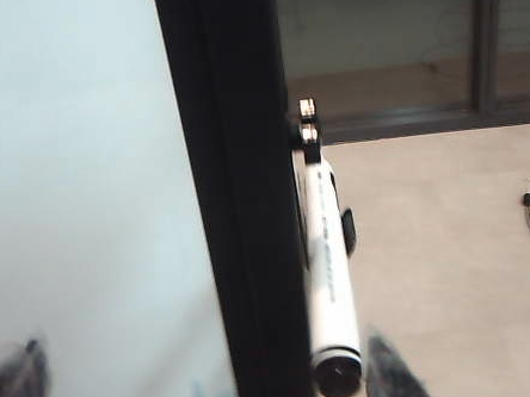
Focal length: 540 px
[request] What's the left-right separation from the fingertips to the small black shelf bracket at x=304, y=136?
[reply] right: 2.4 cm
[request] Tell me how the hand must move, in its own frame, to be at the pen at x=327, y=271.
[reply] right: 3.2 cm / down: 5.9 cm / forward: 7.7 cm
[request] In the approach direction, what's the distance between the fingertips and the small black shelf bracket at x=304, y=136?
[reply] 9.6 cm
